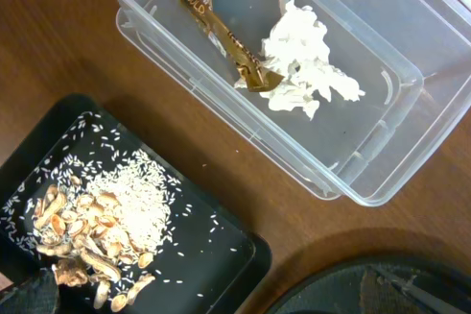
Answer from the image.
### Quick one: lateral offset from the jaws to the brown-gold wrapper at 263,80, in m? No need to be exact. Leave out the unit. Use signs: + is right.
+0.05

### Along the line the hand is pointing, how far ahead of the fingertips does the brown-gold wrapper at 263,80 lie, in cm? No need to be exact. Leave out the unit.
25

